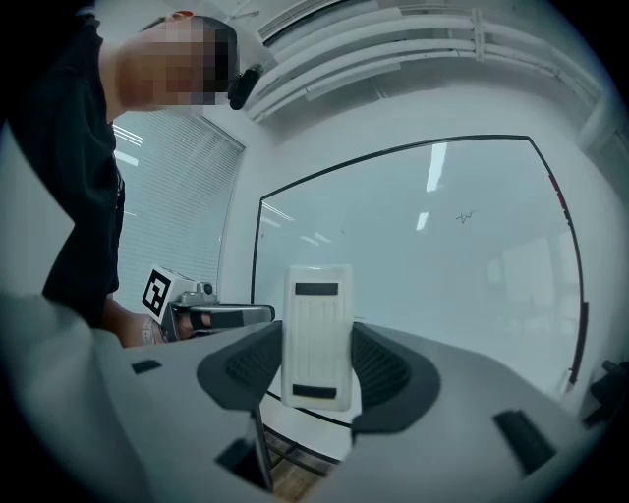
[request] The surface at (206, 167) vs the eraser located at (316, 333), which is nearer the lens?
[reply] eraser located at (316, 333)
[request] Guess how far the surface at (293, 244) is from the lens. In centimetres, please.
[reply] 49.2
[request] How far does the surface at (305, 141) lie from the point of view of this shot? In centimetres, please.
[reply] 98.9
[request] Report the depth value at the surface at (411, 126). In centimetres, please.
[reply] 61.3
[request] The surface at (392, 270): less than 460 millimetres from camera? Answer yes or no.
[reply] yes
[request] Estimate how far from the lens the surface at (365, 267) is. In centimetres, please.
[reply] 37.5
